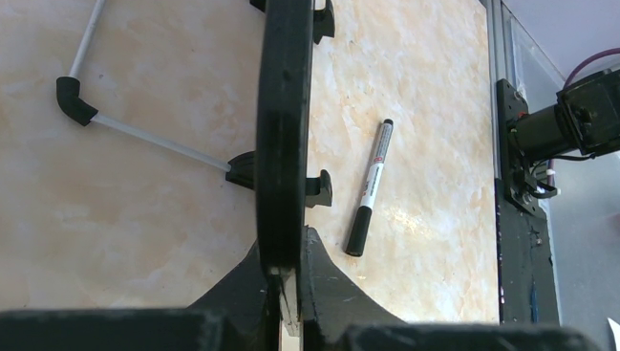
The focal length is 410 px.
Find how much deeper the point at (600, 77) is than the point at (67, 33) in this image. In cm, please.
approx. 24.4 centimetres
How long would a straight line from the point at (600, 77) to the point at (341, 36) be (cm)?
approx. 29.6 centimetres
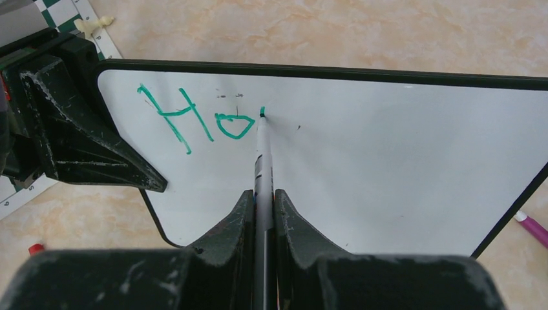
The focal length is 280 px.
Find how much deeper the point at (133, 101) is than the point at (271, 71) in this image. In cm, please.
approx. 2.9 centimetres
How long would a straight line from the point at (150, 155) to the point at (230, 134) be (cm)?
approx. 7.3 centimetres
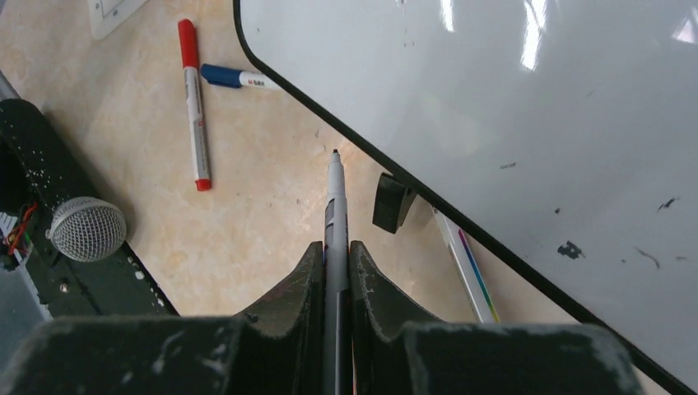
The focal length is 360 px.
Find how much deeper the point at (106, 222) is than the point at (304, 267) in this image. In cm, please.
approx. 17.5 centimetres
How long would a straight line from the point at (106, 222) to the point at (109, 194) be (cm)?
approx. 5.9 centimetres
